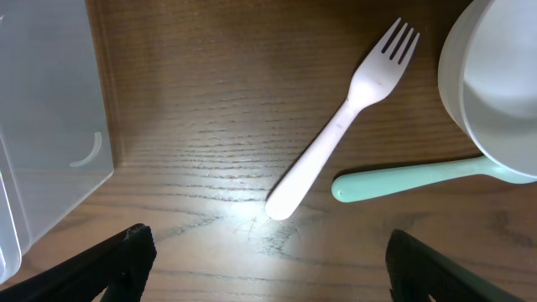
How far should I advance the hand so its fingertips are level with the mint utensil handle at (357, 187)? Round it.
10 cm
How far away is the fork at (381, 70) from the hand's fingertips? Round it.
13 cm
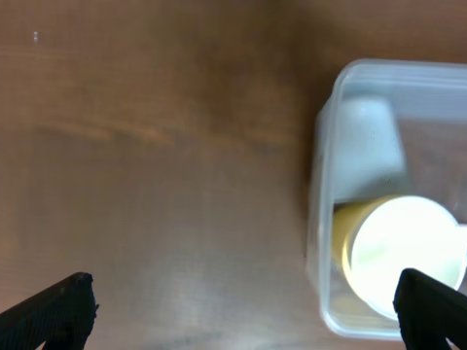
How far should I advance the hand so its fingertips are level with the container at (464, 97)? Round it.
18 cm
